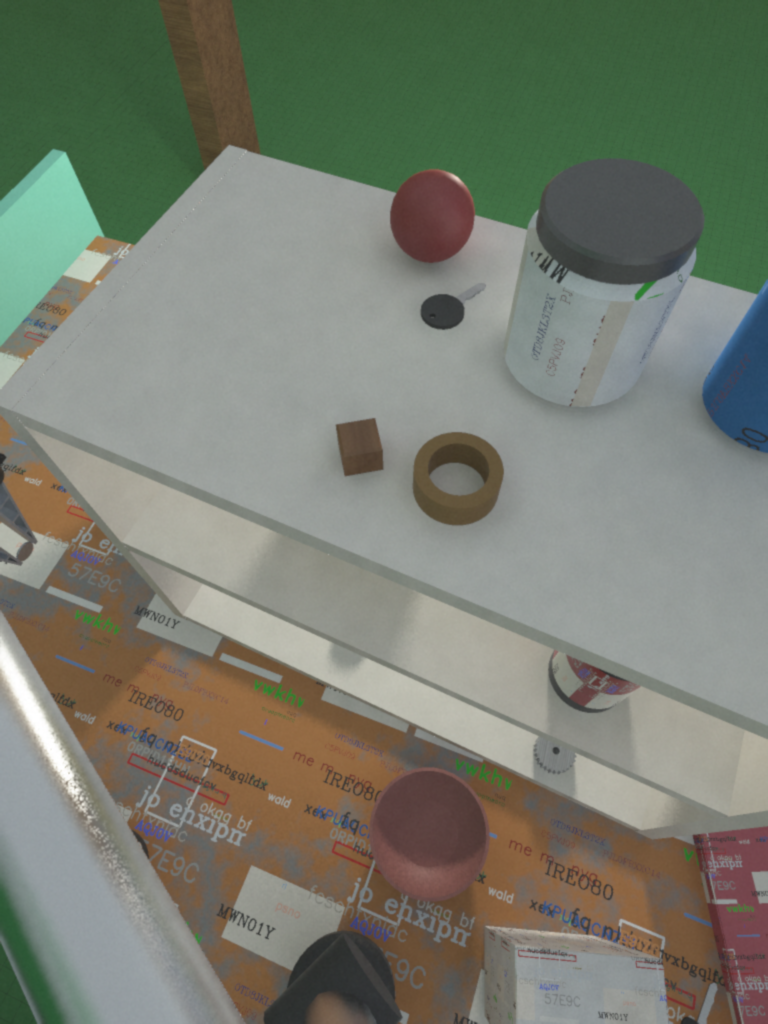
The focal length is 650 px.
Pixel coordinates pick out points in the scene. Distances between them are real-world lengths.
distance from the spot at (404, 590) to the spot at (747, 685) is roughly 265 mm
Of the cube seen at (360, 446) and the ball seen at (432, 216), the one in front from the camera's view is the cube.
Along the viewing axis, the bowl seen at (429, 834) lies beyond the key seen at (447, 308) by 189 mm.
Weighing the spot at (477, 744) against the spot at (77, 806) for camera distance, the nearer is the spot at (77, 806).
From the lens, the spot at (760, 845) is about 583 mm away.
The spot at (242, 522) is farther from the camera than the spot at (747, 685) by 247 mm.
In camera coordinates, the spot at (404, 590) has a depth of 518 mm.
